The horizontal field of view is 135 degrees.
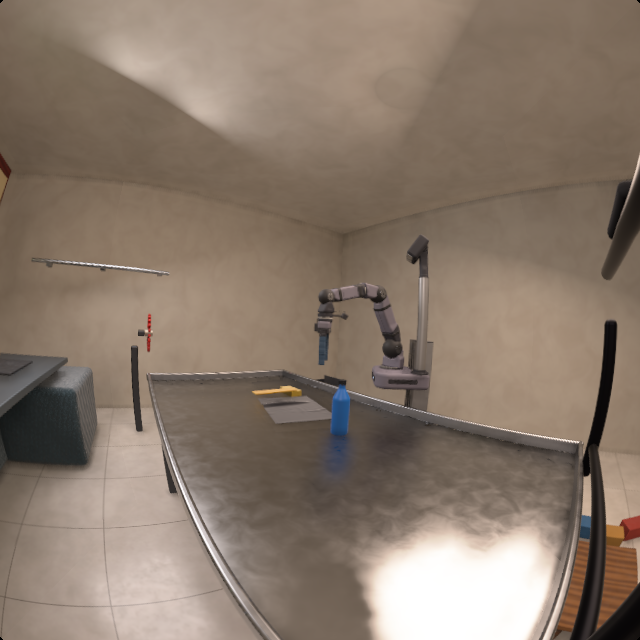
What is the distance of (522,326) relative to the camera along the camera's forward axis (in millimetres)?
2609

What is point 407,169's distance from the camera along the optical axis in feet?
8.79

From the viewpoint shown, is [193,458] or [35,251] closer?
[193,458]

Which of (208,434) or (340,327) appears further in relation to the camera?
(340,327)

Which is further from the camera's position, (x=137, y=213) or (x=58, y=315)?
(x=137, y=213)

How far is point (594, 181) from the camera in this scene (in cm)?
169.5

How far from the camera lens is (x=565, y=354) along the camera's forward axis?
7.046ft

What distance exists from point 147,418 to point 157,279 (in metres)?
1.82

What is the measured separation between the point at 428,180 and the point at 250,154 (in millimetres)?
2122

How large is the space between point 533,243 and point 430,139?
69.75 inches

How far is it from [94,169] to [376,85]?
11.226ft

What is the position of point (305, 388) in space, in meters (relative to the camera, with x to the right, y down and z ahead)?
(-0.095, 0.451, 1.746)

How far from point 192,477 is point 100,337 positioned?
10.728 feet

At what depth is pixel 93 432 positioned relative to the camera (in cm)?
183.1

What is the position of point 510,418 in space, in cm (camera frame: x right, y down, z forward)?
(234.1, 121.1, 260.9)

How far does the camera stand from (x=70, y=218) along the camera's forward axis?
2306 mm

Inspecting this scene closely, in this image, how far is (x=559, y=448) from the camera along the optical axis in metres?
0.63

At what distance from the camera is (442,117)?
1711 millimetres

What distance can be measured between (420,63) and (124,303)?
3990mm

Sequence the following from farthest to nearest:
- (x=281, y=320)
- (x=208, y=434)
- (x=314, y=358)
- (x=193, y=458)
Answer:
(x=314, y=358), (x=281, y=320), (x=208, y=434), (x=193, y=458)

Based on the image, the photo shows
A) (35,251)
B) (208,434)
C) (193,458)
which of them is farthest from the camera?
(35,251)

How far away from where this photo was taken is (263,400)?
139.7cm

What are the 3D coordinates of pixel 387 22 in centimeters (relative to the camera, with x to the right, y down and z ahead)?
(40.6, -179.1, 87.9)
